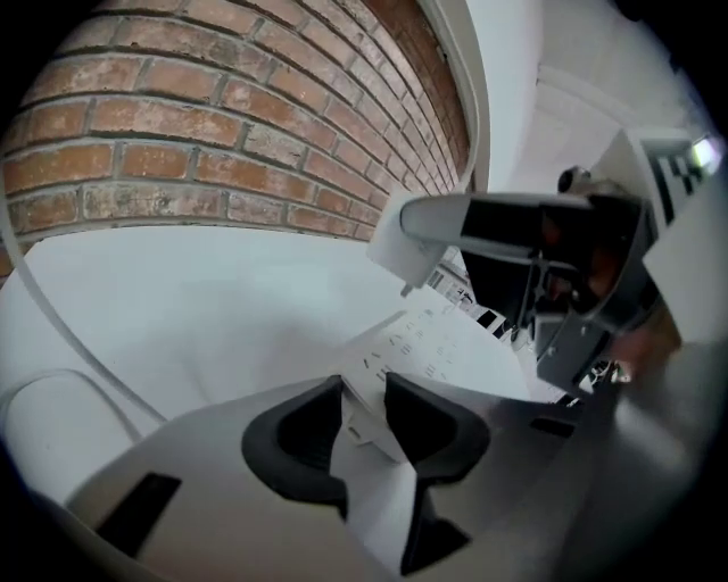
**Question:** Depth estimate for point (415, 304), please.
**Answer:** Somewhere near 369 millimetres.

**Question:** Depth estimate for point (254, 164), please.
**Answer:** Somewhere near 225 millimetres.

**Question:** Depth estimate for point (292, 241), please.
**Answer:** Somewhere near 346 millimetres.

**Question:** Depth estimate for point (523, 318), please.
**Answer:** Somewhere near 107 millimetres.

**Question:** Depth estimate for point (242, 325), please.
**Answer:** Somewhere near 147 millimetres.

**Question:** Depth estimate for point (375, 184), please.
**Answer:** Somewhere near 468 millimetres.

